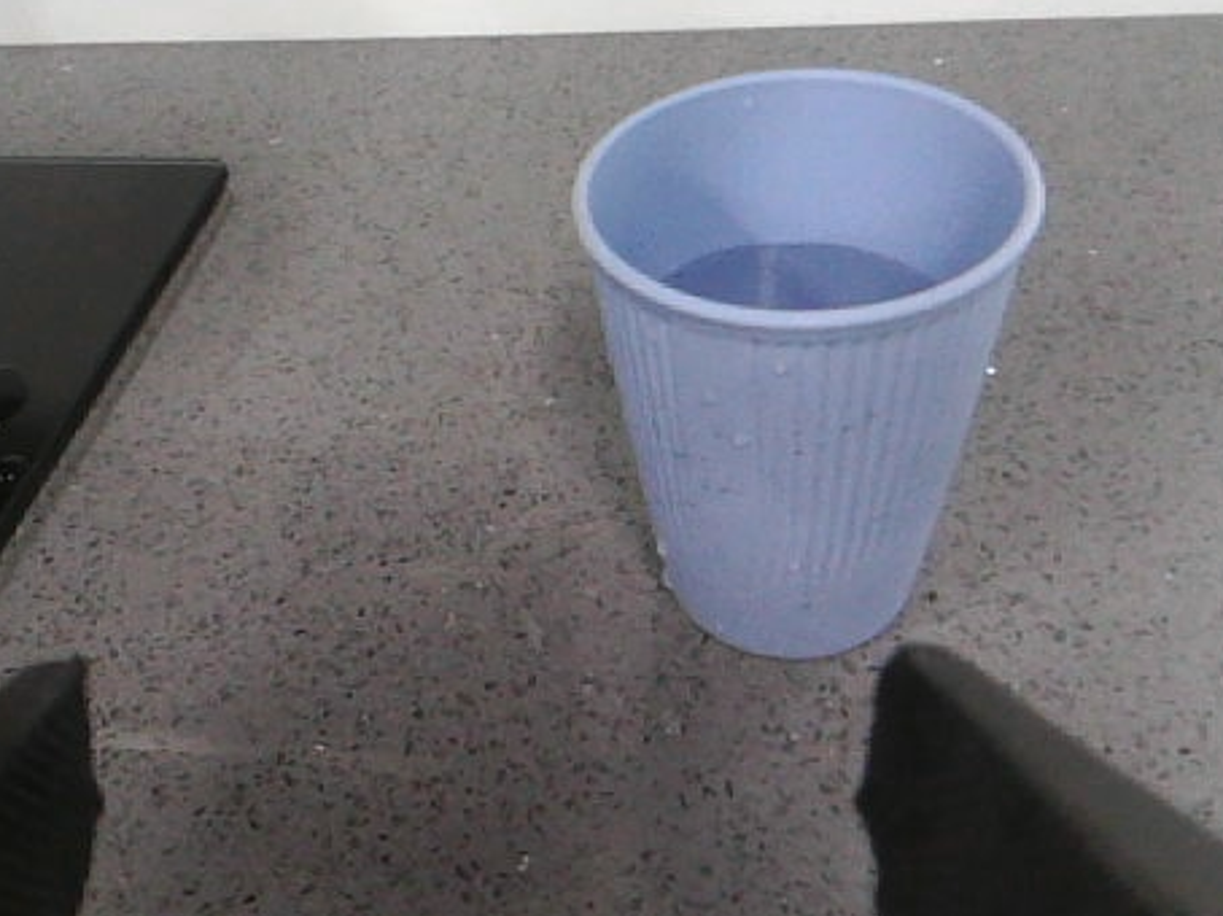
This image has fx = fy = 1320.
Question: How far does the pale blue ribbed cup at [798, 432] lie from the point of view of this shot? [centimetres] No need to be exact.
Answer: I'd say 23cm.

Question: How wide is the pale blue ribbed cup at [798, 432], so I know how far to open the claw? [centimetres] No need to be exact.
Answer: It's about 7cm across.

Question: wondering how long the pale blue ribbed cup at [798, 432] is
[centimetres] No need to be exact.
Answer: Roughly 12cm at its longest.

